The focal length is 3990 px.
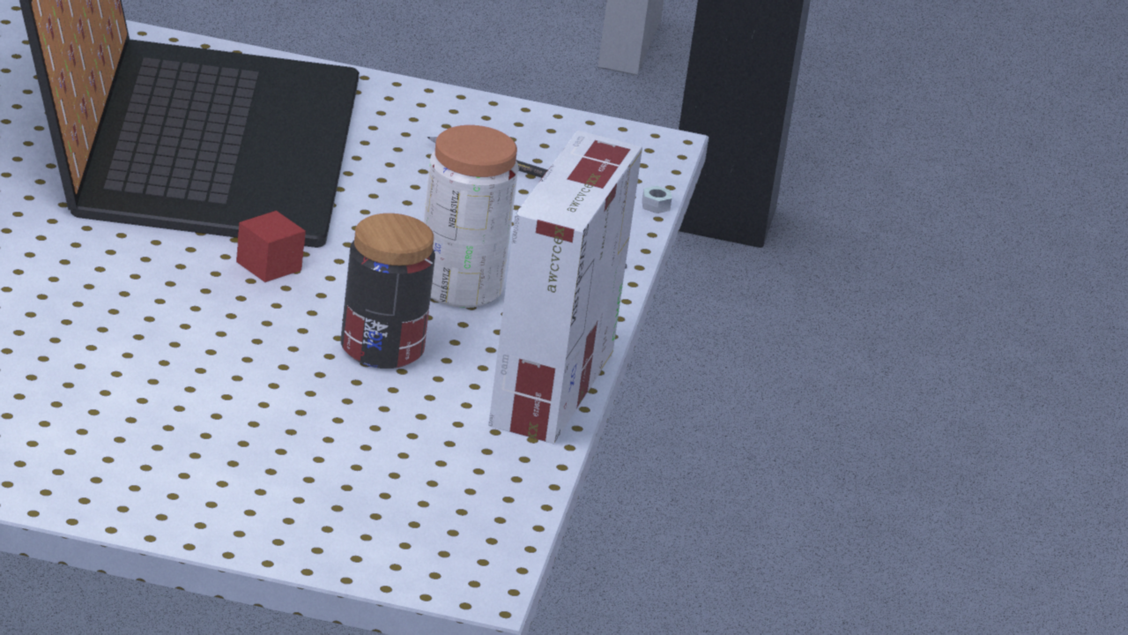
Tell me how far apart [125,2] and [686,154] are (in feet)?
5.723

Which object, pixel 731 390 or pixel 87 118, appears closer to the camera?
pixel 87 118

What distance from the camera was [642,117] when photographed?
5.275 meters

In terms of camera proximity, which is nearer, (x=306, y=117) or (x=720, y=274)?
(x=306, y=117)

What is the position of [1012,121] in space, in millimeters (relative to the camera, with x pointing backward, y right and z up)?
(-5392, 606, 265)

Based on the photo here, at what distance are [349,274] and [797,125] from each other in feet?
6.528

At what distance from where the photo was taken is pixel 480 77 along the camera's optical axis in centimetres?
532.0

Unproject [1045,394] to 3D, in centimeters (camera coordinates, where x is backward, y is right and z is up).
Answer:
(-478.2, 57.7, -9.2)

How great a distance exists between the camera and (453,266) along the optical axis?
11.463 feet

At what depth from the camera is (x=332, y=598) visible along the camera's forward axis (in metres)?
3.125

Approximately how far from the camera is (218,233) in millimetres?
3576

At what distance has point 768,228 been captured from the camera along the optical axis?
5021 millimetres

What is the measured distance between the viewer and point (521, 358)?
3316 mm

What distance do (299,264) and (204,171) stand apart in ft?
0.568

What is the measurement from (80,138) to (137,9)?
70.31 inches

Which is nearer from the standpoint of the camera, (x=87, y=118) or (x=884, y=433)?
(x=87, y=118)

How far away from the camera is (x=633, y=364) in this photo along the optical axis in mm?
4730
